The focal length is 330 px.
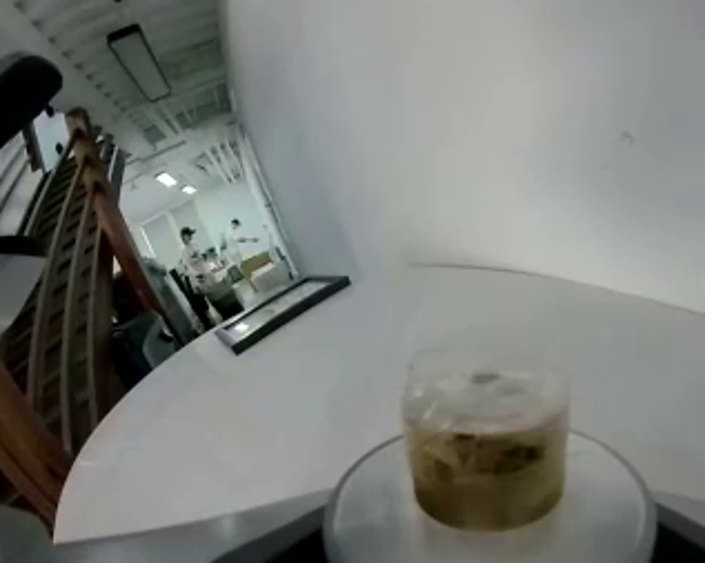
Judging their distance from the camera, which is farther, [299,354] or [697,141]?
[299,354]

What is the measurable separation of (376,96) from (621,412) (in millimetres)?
519

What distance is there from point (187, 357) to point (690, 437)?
0.677m

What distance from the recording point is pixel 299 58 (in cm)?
81.0

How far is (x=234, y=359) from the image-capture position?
1.563 ft

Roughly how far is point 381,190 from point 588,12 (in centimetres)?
49.0

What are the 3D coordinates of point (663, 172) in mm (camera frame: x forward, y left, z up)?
(144, -181, 77)

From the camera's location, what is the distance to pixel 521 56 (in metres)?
0.222

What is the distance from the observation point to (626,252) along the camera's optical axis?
0.635 feet

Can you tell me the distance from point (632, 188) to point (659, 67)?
8.1 cm

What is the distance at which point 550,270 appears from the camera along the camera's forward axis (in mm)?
287

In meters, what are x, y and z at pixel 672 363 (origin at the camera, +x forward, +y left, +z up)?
(0.125, -0.174, -0.044)

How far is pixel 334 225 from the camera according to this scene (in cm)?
119.9

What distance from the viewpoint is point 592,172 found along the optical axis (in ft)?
0.655

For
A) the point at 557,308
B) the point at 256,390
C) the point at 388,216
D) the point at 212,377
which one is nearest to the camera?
the point at 557,308

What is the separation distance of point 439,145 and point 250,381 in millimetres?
344

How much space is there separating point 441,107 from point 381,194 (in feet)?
0.974

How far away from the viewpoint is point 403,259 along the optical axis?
2.237 feet

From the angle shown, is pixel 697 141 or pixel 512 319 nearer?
pixel 697 141

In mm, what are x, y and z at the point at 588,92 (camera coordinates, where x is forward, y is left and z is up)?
(178, -147, 138)

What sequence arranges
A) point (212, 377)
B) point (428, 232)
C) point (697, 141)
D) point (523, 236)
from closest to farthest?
point (697, 141) < point (523, 236) < point (212, 377) < point (428, 232)

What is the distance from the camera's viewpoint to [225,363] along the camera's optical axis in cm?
47.7
